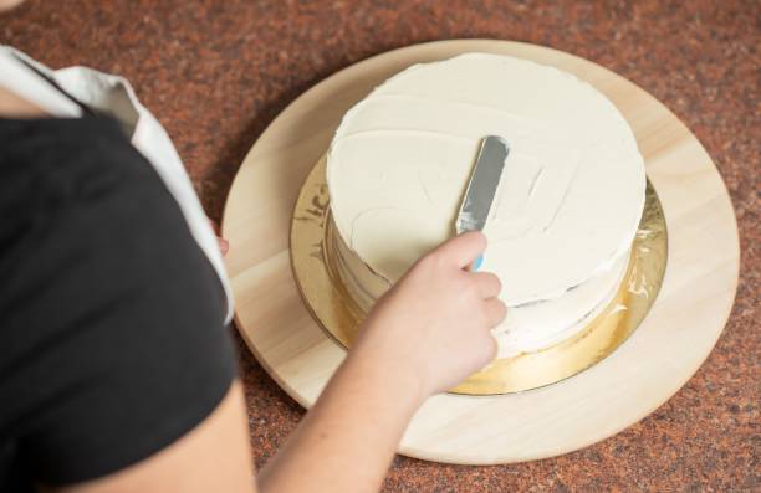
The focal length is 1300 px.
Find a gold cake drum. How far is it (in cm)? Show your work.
Position in the image: (502, 369)
Opposite edges: (294, 268), (644, 317)
Apparent size = sqrt((644 - 294)^2 + (317 - 268)^2) = 353 px
Real size: about 26.4 cm
Depth = focal length * real size / apparent size = 1300 * 26.4 / 353 = 97.2 cm
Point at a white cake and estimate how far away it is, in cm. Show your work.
Position in the image: (534, 198)
Opposite edges: (332, 143), (636, 227)
Apparent size = sqrt((636 - 332)^2 + (227 - 143)^2) = 315 px
Real size: about 22.6 cm
Depth = focal length * real size / apparent size = 1300 * 22.6 / 315 = 93.3 cm
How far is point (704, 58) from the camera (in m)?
1.144
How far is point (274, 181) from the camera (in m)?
1.053
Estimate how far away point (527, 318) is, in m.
0.909
